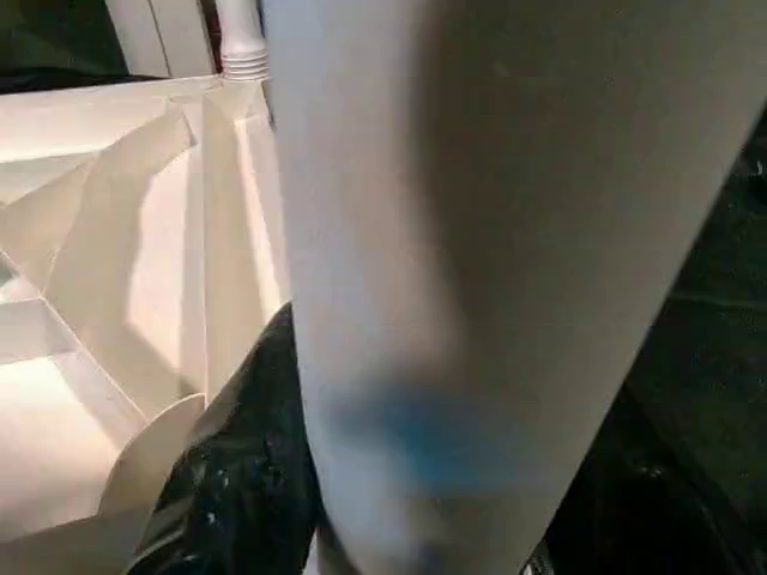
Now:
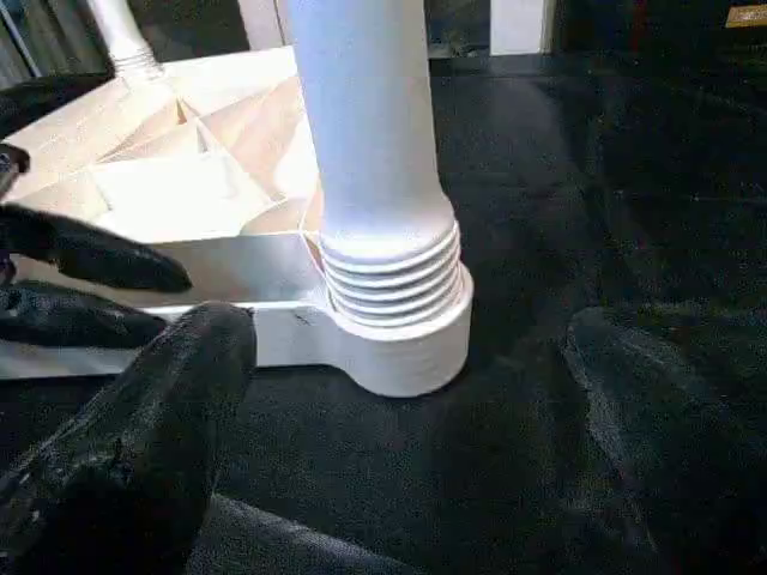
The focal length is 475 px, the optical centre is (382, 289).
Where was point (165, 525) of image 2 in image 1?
on the gripper
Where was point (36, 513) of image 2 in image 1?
on the gripper
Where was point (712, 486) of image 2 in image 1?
on the gripper
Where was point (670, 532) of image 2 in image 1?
on the gripper
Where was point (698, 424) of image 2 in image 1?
on the gripper
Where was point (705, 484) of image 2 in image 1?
on the gripper
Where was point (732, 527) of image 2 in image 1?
on the gripper
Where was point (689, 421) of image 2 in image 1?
on the gripper
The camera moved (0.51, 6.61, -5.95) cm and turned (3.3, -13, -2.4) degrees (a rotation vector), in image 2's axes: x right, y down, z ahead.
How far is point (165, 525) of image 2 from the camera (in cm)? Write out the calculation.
In image 1: it moves with the camera, so can't triangulate
Estimated depth ≈ 6.4 cm
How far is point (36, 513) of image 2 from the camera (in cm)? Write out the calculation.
In image 1: it moves with the camera, so can't triangulate
Estimated depth ≈ 5.0 cm
